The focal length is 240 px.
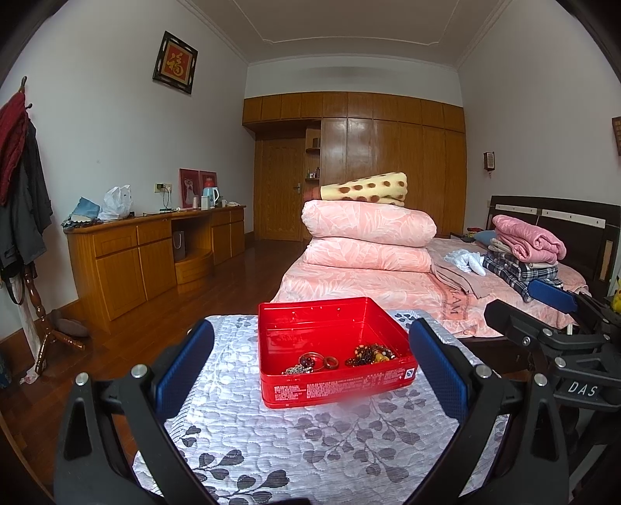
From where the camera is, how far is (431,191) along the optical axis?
10.530ft

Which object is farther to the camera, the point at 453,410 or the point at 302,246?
the point at 302,246

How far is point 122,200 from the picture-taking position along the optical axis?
48.11 inches

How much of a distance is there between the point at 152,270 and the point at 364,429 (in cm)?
175.0

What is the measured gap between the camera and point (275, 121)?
342.4 cm

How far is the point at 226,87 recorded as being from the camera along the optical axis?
2.775m

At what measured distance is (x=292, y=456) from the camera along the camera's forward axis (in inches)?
8.13

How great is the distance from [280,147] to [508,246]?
12.815 ft

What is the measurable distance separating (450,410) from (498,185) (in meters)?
3.167

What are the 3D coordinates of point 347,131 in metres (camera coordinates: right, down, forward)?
(0.535, -1.868, 3.231)

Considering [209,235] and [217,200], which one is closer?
[209,235]

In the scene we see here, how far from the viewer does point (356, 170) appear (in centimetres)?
335.4

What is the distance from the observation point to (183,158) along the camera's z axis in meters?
2.243

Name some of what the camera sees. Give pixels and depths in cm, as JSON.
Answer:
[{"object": "red tin box", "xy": [342, 383], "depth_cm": 29.4}, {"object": "grey leaf-patterned cloth", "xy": [311, 443], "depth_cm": 22.8}, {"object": "wooden sideboard", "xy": [155, 256], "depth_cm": 150.5}]

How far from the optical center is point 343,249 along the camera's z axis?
1109 mm

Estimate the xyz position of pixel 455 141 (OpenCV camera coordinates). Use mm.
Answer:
(2224, -1771, 2933)

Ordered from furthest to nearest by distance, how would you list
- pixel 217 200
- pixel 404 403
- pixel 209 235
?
pixel 217 200 → pixel 209 235 → pixel 404 403

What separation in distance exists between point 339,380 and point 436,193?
3.619 metres
